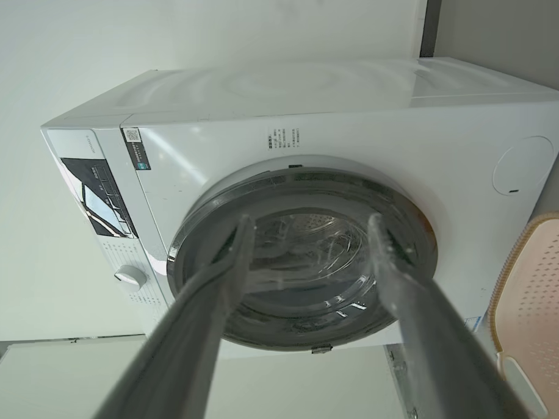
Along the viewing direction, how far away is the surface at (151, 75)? Depth: 32.4 in.
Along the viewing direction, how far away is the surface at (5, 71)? Depth: 38.2 in.
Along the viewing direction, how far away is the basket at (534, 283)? Depth: 19.0 in.
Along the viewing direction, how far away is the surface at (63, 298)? Depth: 60.2 in.
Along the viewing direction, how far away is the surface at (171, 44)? Depth: 36.9 in.
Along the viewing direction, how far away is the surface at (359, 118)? Depth: 17.3 in.
